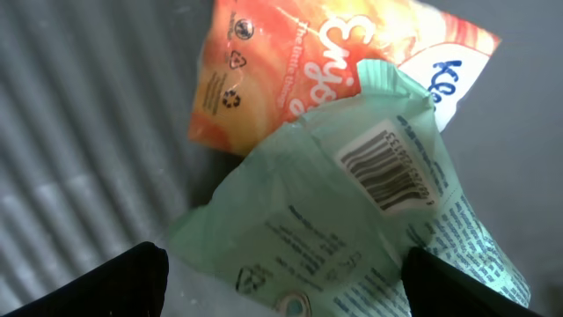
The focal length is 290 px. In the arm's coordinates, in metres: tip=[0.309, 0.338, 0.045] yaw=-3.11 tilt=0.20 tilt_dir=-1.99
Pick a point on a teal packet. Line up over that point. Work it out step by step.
Teal packet: pixel (340, 195)
Going straight down, the gripper lands at: (279, 260)
Offset right in the image ≈ 0.017 m
Offset up in the image ≈ 0.026 m
Image right, in the arm's axes = (cos(yaw), sin(yaw)) = (cos(-3.11), sin(-3.11)) = (-1.000, -0.032)
Image up, in the arm's axes = (-sin(yaw), cos(yaw)) = (0.032, -1.000)
Move = offset right × image right + offset up × image up = 0.017 × (-1.000, -0.032) + 0.026 × (0.032, -1.000) = (-0.016, -0.027) m
Target = tip + move = (0.309, 0.338) + (-0.016, -0.027) = (0.293, 0.311) m
Distance to move = √((-0.016)² + (-0.027)²) = 0.031 m
Lined up before moving (within 0.02 m)? 0.031 ≥ 0.02, so no
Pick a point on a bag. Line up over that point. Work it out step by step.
Bag: pixel (286, 47)
Going straight down, the gripper lands at: (279, 260)
Offset right in the image ≈ 0.003 m
Offset up in the image ≈ 0.068 m
Image right, in the arm's axes = (cos(yaw), sin(yaw)) = (cos(-3.11), sin(-3.11)) = (-1.000, -0.032)
Image up, in the arm's axes = (-sin(yaw), cos(yaw)) = (0.032, -1.000)
Move = offset right × image right + offset up × image up = 0.003 × (-1.000, -0.032) + 0.068 × (0.032, -1.000) = (-0.001, -0.068) m
Target = tip + move = (0.309, 0.338) + (-0.001, -0.068) = (0.308, 0.270) m
Distance to move = √((-0.001)² + (-0.068)²) = 0.068 m
Lined up before moving (within 0.02 m)? 0.068 ≥ 0.02, so no
